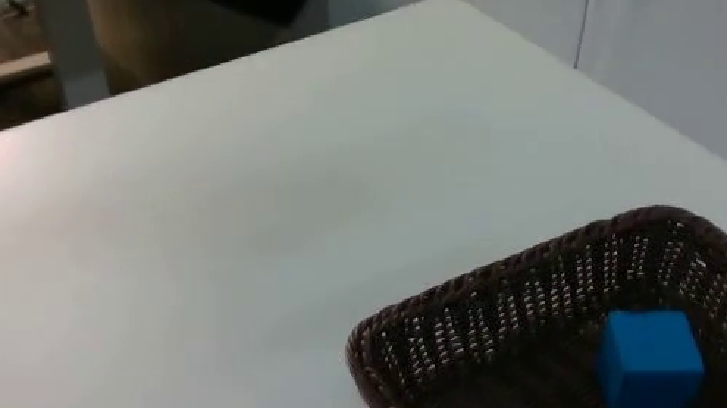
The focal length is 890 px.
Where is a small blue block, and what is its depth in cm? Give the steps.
Position in the image: (649, 355)
Opposite edges: (598, 365), (702, 365)
Apparent size = 702 - 598 = 104 px
True size ≈ 6.8 cm
Distance = focal length × true size / apparent size = 890 × 6.8 / 104 = 58.2 cm
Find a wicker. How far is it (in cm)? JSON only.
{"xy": [476, 367], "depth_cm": 61.8}
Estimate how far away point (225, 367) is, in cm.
63.2
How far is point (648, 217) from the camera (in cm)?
65.5
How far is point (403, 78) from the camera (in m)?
0.926
